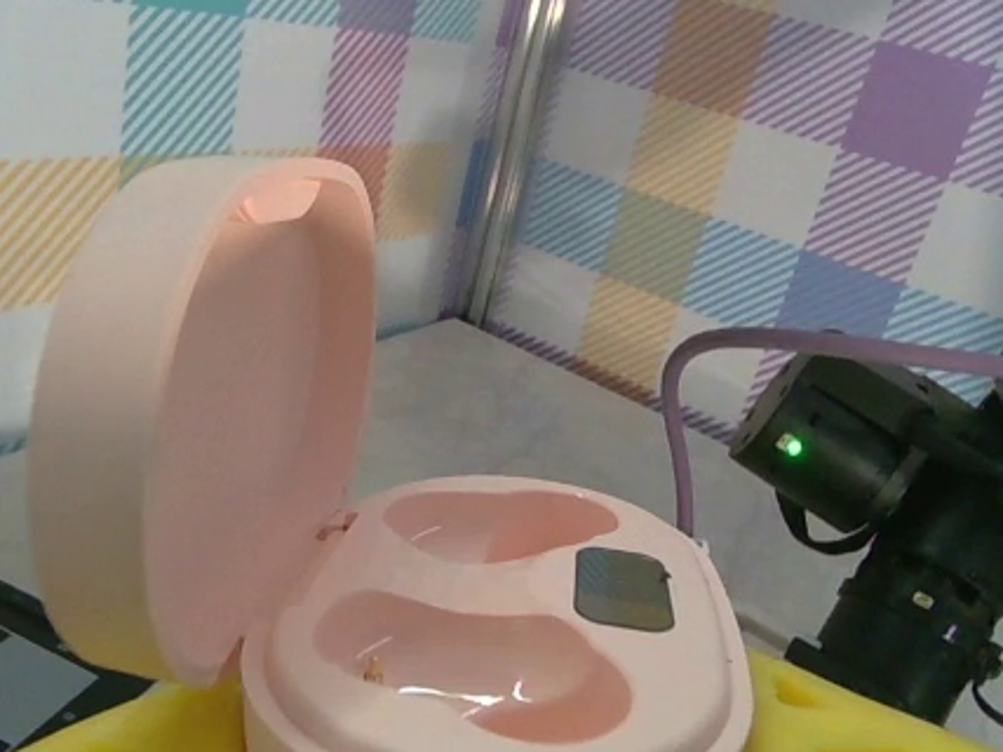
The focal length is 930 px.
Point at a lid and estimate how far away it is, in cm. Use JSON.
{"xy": [210, 344], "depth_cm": 7.4}
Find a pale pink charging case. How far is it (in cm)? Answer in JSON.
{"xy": [475, 750], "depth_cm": 5.7}
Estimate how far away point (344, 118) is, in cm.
71.0
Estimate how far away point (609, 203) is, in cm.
88.0
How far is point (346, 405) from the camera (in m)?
0.103
